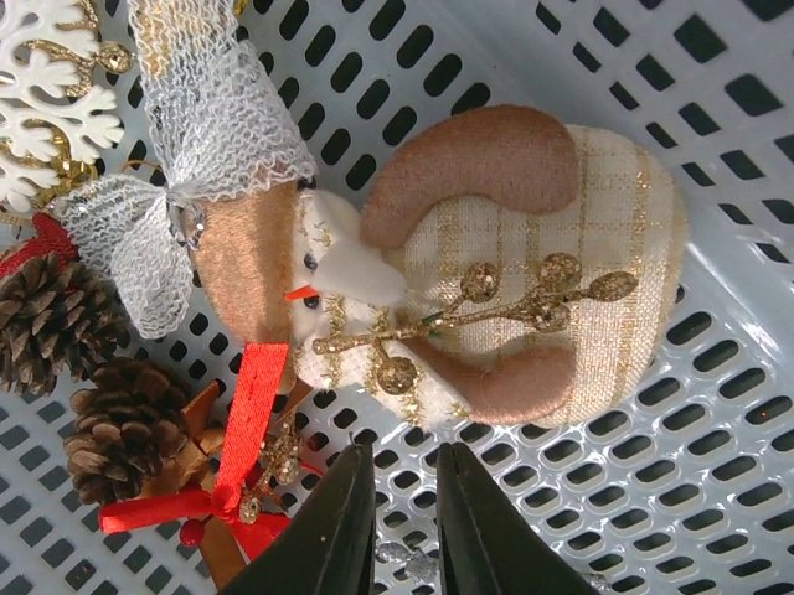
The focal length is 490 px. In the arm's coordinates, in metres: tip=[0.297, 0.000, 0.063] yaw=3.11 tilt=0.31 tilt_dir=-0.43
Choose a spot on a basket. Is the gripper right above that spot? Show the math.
Basket: at (663, 495)
Going straight down, the gripper lands at: (426, 423)
Error right in the picture ≈ 0.056 m
Error up in the picture ≈ -0.023 m
Picture right, in the arm's axes = (cos(yaw), sin(yaw)) = (cos(3.11), sin(3.11)) = (-1.000, 0.032)
Picture up, in the arm's axes = (-sin(yaw), cos(yaw)) = (-0.032, -1.000)
Move = error right × picture right + error up × picture up = 0.056 × (-1.000, 0.032) + (-0.023) × (-0.032, -1.000) = (-0.055, 0.025) m
New position = tip + move = (0.297, 0.000) + (-0.055, 0.025) = (0.242, 0.025) m
Length of the move = √((-0.055)² + 0.025²) = 0.060 m
Lined up (within 0.02 m)? 0.060 ≥ 0.02, so no
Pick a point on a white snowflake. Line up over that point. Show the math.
White snowflake: at (34, 83)
Going straight down, the gripper lands at: (426, 423)
Error right in the picture ≈ -0.097 m
Error up in the picture ≈ 0.075 m
Picture right, in the arm's axes = (cos(yaw), sin(yaw)) = (cos(3.11), sin(3.11)) = (-1.000, 0.032)
Picture up, in the arm's axes = (-sin(yaw), cos(yaw)) = (-0.032, -1.000)
Move = error right × picture right + error up × picture up = -0.097 × (-1.000, 0.032) + 0.075 × (-0.032, -1.000) = (0.095, -0.078) m
New position = tip + move = (0.297, 0.000) + (0.095, -0.078) = (0.392, -0.078) m
Length of the move = √(0.095² + (-0.078)²) = 0.123 m
Lined up to begin with (within 0.02 m)? 0.123 ≥ 0.02, so no
